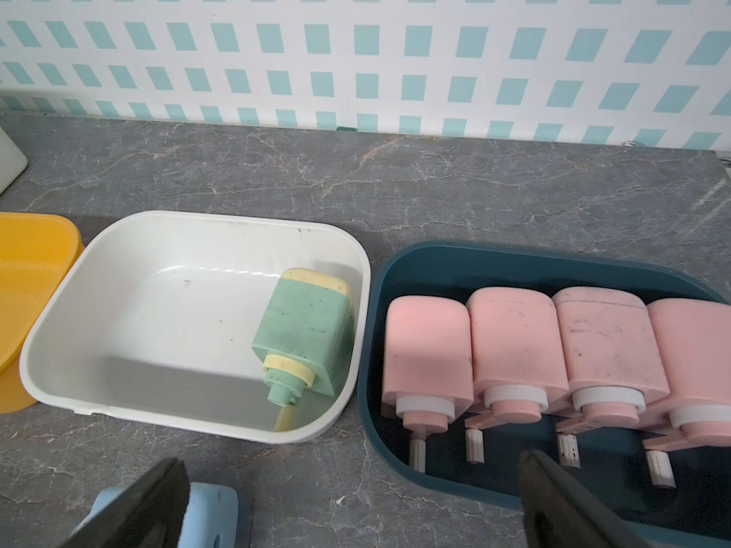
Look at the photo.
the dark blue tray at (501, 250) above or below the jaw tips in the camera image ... above
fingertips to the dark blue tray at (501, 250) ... 22.1 centimeters
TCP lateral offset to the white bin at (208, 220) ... 12.8 centimeters to the left
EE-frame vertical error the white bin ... 0.7 centimeters up
